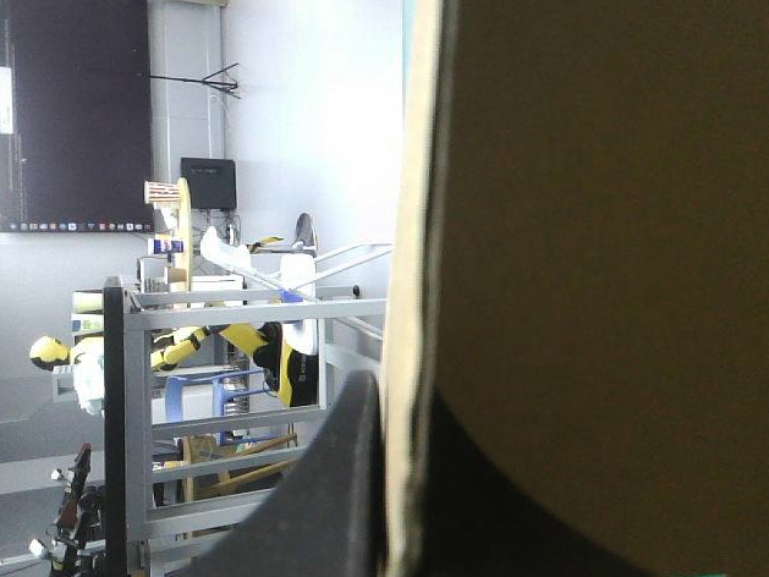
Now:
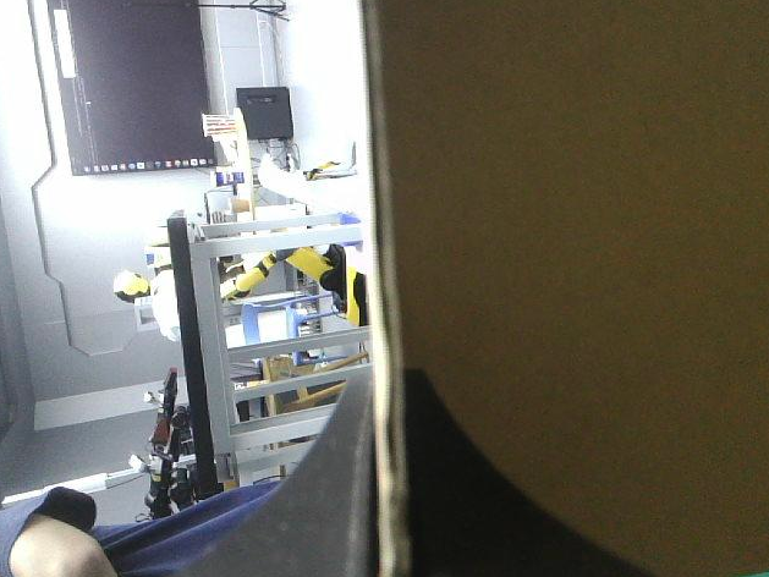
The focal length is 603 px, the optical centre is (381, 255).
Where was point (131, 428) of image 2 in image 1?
[32, 508]
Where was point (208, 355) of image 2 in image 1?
[131, 430]
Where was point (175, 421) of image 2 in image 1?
[83, 502]
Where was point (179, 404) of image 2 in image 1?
[89, 483]
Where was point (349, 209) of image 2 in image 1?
[290, 286]
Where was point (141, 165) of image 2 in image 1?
[72, 226]
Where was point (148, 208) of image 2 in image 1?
[76, 271]
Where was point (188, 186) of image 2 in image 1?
[123, 251]
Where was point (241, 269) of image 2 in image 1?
[170, 340]
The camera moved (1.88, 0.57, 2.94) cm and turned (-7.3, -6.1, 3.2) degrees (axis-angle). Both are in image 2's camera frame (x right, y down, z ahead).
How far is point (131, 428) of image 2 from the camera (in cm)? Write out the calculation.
Match in image 1: (32, 508)
Lens distortion: small
Corrected for the turn = (32, 508) rotated by (7.3, 6.1, -3.2) degrees = (137, 427)
Shift in x = 137 - 131 = 6 px, too small to triangulate
Depth by eye ≈ 572.1 cm
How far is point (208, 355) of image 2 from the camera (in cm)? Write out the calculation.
Match in image 1: (131, 430)
Lens distortion: small
Corrected for the turn = (131, 430) rotated by (7.3, 6.1, -3.2) degrees = (217, 355)
Shift in x = 217 - 208 = 9 px, too small to triangulate
Depth by eye ≈ 173.0 cm
